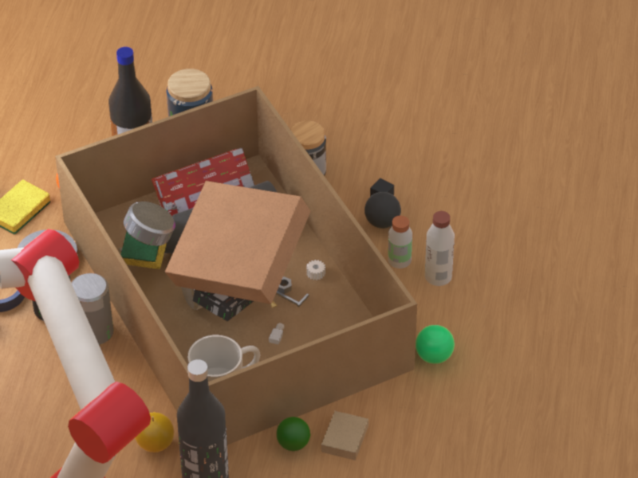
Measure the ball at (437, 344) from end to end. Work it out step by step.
Actual span ~ 6.5 cm
Edges: (415, 344), (454, 344)
Apparent span = 454 - 415 = 39 px
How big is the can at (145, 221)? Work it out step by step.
Actual span ~ 8.2 cm
Edges: (128, 213), (170, 234)
Apparent span = sqrt((170 - 128)**2 + (234 - 213)**2) = 47 px
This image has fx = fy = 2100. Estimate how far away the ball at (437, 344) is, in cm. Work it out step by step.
Distance = focal length * actual span / apparent span = 2100 * 6.5 / 39 = 350.0 cm
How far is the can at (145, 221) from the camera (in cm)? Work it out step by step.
Distance = focal length * actual span / apparent span = 2100 * 8.2 / 47 = 366.4 cm
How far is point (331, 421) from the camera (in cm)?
348.7
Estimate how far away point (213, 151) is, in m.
3.884
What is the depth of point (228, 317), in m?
3.561
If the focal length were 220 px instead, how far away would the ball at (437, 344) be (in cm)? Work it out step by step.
Distance = focal length * actual span / apparent span = 220 * 6.5 / 39 = 36.7 cm
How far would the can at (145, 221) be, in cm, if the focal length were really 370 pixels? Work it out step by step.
Distance = focal length * actual span / apparent span = 370 * 8.2 / 47 = 64.6 cm
